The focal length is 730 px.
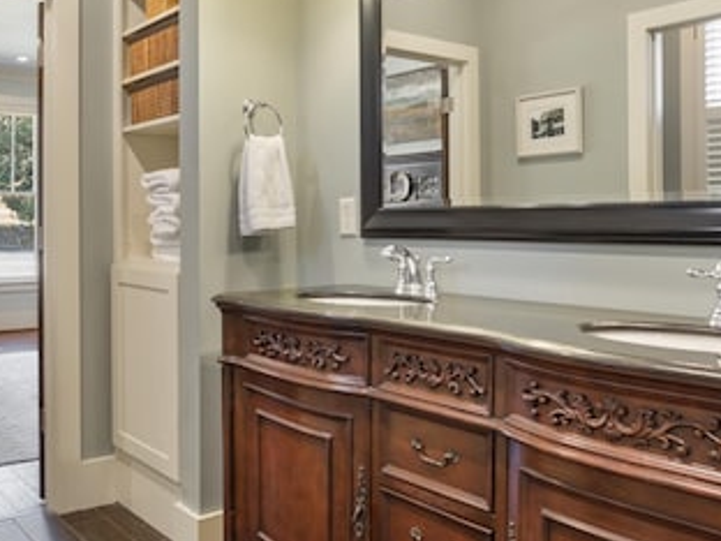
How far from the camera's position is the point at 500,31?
2.07 m

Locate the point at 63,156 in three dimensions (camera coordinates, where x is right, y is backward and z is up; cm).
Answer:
(-120, -280, 46)

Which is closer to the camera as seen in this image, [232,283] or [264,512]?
[264,512]

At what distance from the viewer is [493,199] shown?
2098 mm

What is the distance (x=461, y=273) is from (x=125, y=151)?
155 centimetres

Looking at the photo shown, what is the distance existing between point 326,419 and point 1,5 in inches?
189

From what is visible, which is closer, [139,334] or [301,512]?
[301,512]

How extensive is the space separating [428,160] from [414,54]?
333 mm

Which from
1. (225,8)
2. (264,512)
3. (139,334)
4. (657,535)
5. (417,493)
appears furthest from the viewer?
(139,334)

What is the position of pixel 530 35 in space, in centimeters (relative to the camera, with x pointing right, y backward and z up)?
(44, -201, 63)

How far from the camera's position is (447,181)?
2.21m

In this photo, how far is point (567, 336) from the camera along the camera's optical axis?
1404mm

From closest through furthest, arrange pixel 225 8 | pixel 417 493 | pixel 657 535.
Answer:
pixel 657 535, pixel 417 493, pixel 225 8

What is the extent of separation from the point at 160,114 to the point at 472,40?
4.07 feet

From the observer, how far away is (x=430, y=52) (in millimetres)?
2228

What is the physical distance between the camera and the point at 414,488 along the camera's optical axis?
1.62 metres

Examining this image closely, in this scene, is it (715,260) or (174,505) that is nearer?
(715,260)

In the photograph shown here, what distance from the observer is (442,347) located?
1546 mm

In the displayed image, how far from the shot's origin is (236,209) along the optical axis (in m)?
2.46

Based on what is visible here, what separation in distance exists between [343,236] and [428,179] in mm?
416

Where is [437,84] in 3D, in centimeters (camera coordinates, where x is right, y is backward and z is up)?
(22, -221, 56)

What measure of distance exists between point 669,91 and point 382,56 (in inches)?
34.8

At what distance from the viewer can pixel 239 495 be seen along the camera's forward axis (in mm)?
2081
